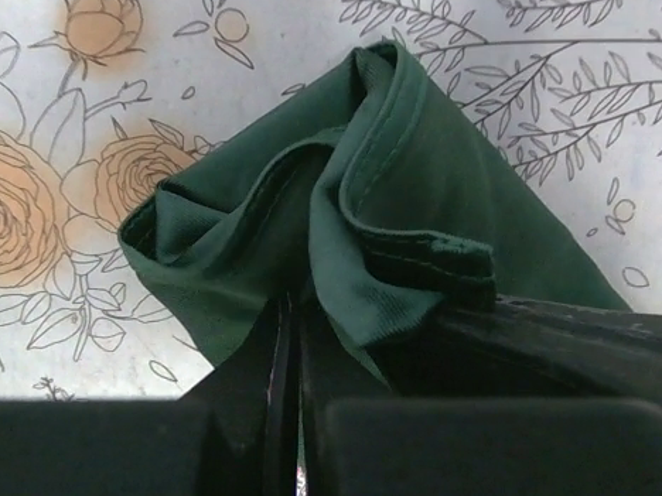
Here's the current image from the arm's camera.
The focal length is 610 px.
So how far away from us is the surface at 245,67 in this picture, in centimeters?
14.2 cm.

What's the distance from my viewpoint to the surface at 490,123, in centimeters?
15.1 cm or so.

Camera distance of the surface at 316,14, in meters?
I'd say 0.140 m.

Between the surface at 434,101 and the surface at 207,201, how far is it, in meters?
About 0.056 m, straight-line.

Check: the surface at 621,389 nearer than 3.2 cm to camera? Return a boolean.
false

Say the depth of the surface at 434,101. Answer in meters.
It's about 0.134 m away.

